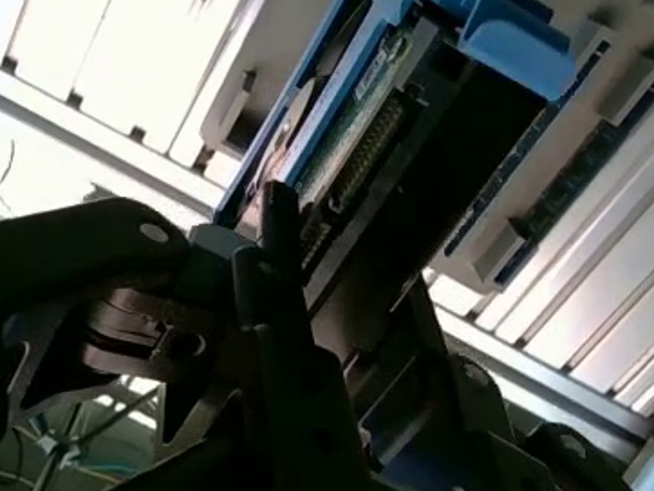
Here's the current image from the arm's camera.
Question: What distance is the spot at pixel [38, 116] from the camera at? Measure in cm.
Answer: 41.2 cm.

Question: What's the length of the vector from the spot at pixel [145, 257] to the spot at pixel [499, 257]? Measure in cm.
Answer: 34.5 cm.

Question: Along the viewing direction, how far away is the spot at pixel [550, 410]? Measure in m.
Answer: 0.506 m.

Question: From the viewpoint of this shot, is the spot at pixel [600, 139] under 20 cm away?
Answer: No.

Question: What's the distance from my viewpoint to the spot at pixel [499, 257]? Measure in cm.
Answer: 42.5 cm.

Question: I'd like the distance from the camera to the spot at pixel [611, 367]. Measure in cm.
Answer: 49.3 cm.

